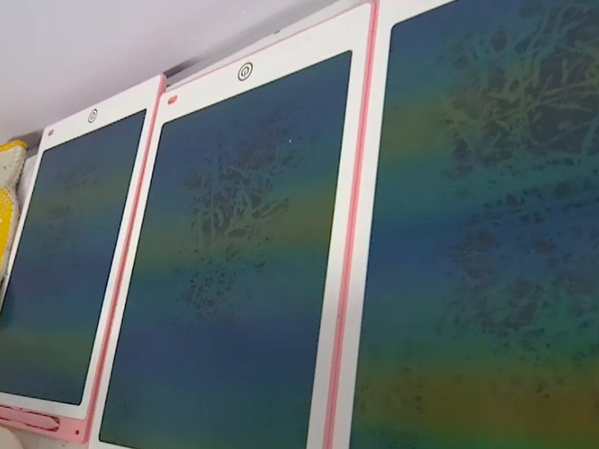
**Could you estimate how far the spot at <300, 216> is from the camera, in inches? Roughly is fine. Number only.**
13

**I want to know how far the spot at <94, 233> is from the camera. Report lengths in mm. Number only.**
451

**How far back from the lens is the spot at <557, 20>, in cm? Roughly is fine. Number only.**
29

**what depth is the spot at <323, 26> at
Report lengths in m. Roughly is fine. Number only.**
0.38

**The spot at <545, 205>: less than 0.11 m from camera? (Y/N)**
N

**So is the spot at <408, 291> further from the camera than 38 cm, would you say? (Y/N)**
N

